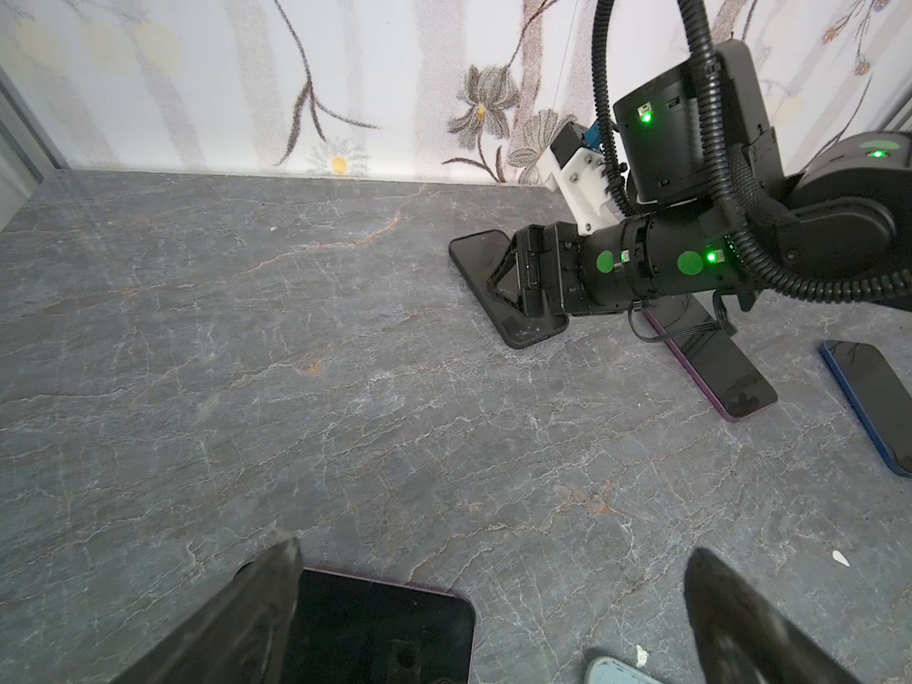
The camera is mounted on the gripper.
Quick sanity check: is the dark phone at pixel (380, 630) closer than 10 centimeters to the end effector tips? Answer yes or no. No.
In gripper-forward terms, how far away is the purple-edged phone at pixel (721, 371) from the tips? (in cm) 27
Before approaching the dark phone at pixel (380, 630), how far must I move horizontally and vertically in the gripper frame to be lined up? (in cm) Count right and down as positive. (-6, 16)
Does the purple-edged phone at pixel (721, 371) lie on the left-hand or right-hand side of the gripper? right
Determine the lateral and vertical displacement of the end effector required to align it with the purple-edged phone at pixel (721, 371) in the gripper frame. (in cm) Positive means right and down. (24, 11)
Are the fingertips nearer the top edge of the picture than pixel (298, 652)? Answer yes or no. Yes.
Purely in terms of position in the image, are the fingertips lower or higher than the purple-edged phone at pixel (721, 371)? Lower.
